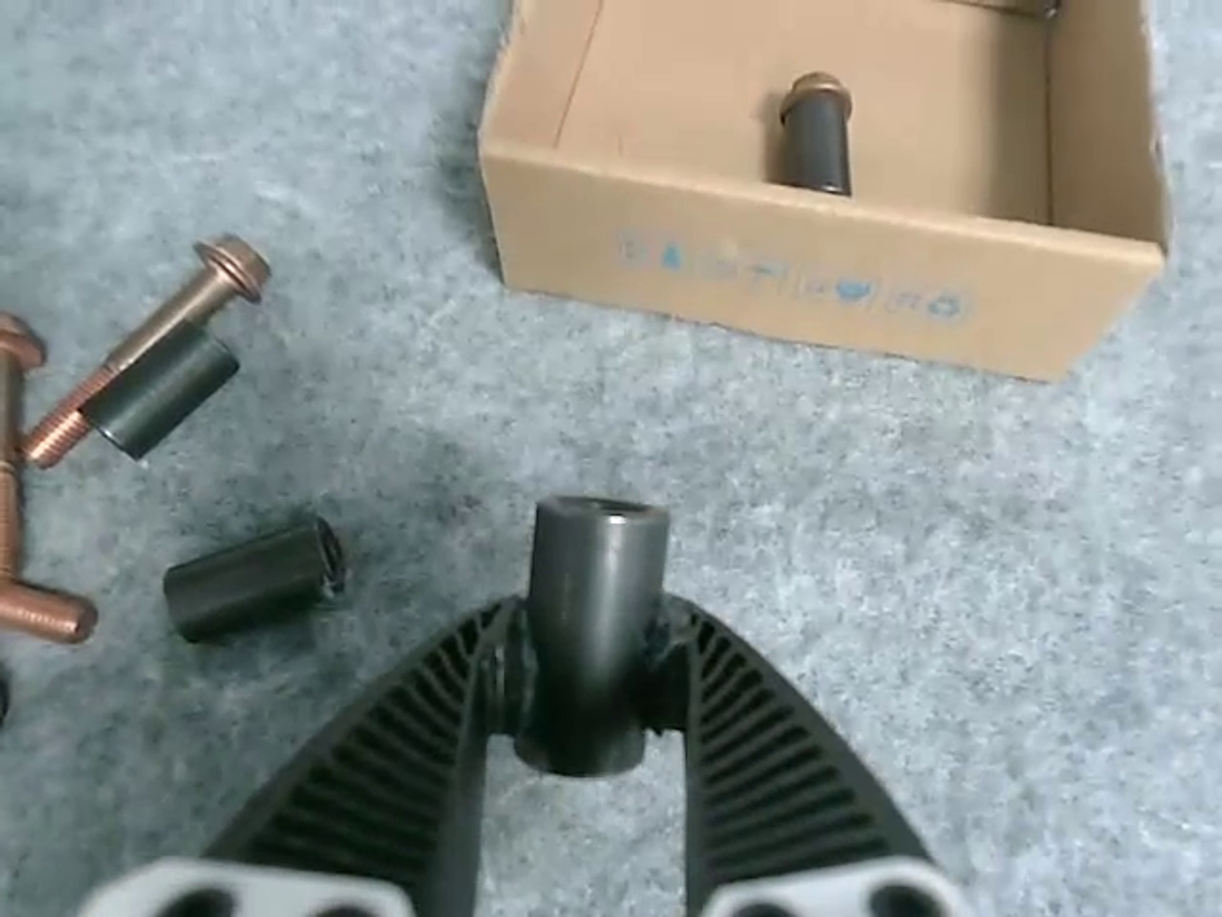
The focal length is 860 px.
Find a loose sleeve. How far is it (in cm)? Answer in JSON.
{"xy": [254, 575], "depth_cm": 18.4}
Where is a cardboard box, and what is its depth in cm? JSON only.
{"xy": [802, 287], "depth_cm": 20.8}
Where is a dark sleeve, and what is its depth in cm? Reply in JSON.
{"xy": [596, 562], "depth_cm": 11.4}
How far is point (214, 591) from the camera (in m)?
0.183
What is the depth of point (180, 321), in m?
0.214
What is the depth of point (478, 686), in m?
0.105
